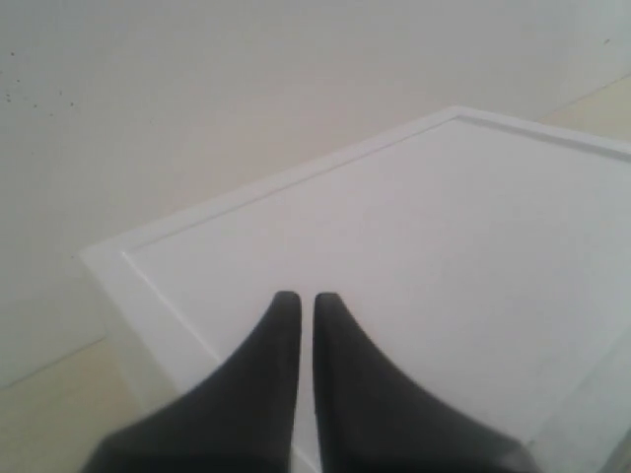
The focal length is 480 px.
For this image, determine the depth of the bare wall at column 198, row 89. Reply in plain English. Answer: Approximately 18.7 inches.
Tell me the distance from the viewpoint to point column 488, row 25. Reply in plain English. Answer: The camera is 28.6 inches from point column 488, row 25.
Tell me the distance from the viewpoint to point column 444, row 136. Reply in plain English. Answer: 17.2 inches, roughly.
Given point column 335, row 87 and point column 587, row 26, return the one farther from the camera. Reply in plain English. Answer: My answer is point column 587, row 26.
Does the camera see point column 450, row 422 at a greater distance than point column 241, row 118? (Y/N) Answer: N.
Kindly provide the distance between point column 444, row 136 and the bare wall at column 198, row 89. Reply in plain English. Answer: Roughly 9.4 inches in a straight line.
